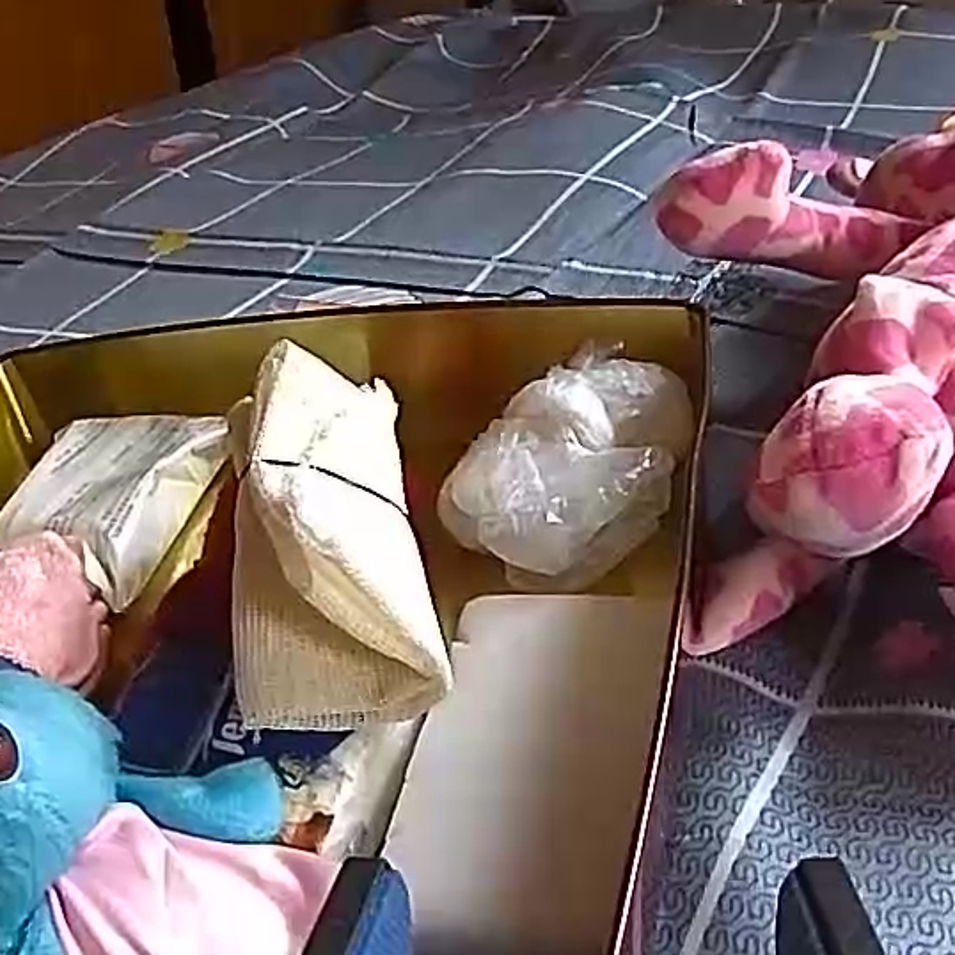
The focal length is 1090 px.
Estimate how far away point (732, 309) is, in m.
0.431
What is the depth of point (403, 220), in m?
0.541
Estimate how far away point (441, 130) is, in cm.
68.0
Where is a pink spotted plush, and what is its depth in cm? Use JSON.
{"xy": [915, 400], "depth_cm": 22.7}
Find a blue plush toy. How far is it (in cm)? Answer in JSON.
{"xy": [47, 895], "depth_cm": 17.4}
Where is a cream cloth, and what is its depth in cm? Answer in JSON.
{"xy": [332, 615], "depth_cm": 21.7}
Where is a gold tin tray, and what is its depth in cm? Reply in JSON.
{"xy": [451, 359], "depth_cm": 34.6}
